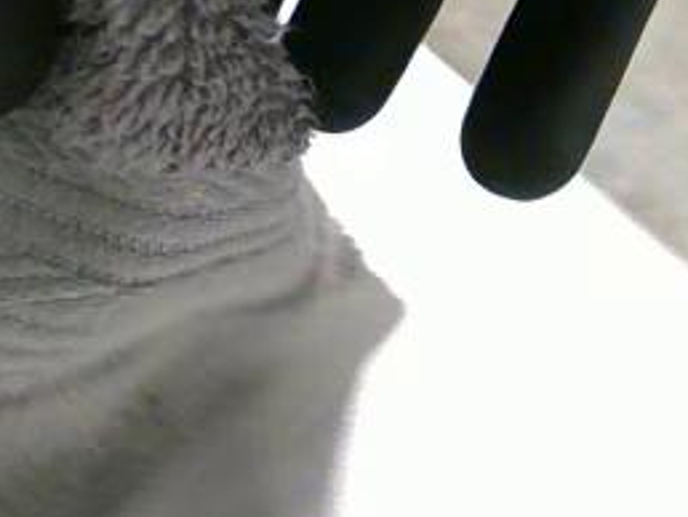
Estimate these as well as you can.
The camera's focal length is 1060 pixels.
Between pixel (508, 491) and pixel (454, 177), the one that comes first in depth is pixel (508, 491).
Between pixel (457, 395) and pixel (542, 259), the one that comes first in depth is pixel (457, 395).
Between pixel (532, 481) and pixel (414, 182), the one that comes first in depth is pixel (532, 481).
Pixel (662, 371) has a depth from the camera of 46.9 centimetres.
